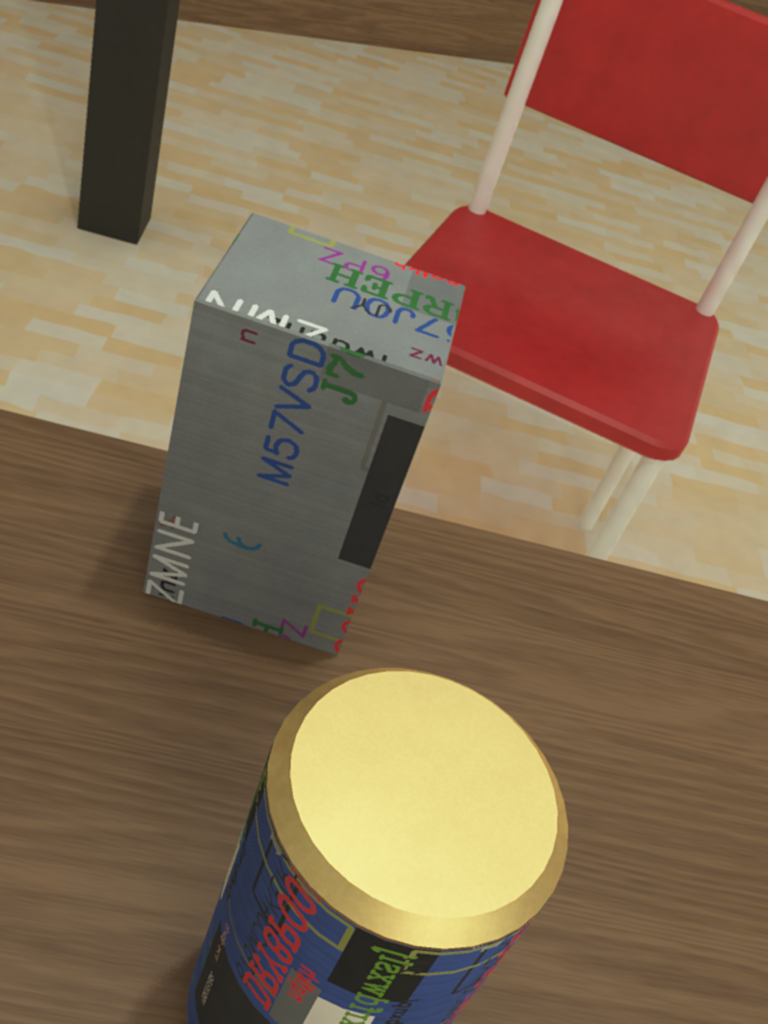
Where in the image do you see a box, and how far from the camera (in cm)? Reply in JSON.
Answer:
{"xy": [295, 429], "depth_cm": 33.0}

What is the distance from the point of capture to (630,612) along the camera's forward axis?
459 millimetres

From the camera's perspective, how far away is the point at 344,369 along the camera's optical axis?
313mm

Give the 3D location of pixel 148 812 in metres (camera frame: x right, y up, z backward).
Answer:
(-0.074, -0.095, -0.329)

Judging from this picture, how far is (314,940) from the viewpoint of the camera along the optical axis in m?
0.206

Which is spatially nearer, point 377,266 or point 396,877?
point 396,877

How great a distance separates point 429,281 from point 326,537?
0.094 m

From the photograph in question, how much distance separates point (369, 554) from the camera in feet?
1.177

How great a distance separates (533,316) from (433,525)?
3.302ft

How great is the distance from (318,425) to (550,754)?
0.157 meters

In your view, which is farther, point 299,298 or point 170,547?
point 170,547

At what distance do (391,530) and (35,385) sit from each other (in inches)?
56.33

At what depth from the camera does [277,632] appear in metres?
0.392

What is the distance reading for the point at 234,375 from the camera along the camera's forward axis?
0.321 m

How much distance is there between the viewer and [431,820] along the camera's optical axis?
211mm

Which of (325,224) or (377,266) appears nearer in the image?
(377,266)

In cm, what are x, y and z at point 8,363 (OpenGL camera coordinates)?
(-63.6, 25.2, -176.3)

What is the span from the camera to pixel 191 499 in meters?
0.357
